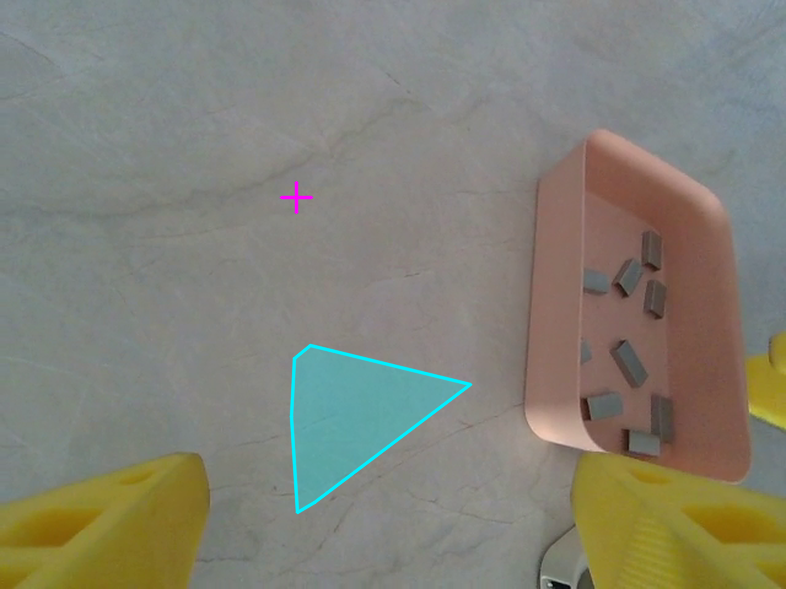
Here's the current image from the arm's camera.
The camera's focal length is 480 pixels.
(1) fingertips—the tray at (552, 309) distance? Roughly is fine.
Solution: 7 inches.
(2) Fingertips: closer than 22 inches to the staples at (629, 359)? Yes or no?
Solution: Yes.
